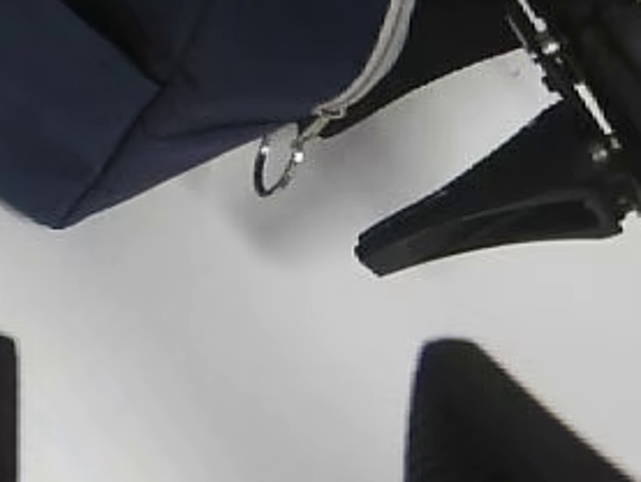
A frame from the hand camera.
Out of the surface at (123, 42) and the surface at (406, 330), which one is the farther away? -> the surface at (406, 330)
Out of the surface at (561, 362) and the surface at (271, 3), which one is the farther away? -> the surface at (561, 362)
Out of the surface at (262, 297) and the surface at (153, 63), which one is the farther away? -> the surface at (262, 297)
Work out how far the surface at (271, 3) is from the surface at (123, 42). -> 4.8 cm
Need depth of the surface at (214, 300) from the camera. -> 40.4 cm
